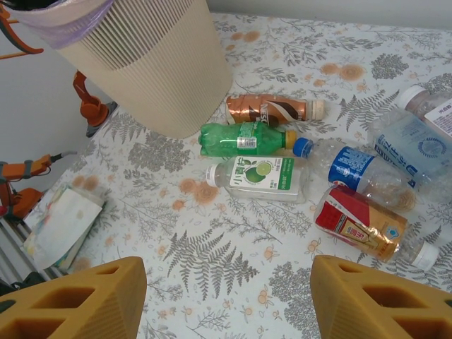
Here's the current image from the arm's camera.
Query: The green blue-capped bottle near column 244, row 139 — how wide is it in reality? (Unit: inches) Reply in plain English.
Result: It's about 2.1 inches across.
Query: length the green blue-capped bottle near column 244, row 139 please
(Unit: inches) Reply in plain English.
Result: 6.3 inches, roughly.
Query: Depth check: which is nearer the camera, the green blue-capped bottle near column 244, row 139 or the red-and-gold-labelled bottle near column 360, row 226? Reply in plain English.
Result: Going with the red-and-gold-labelled bottle.
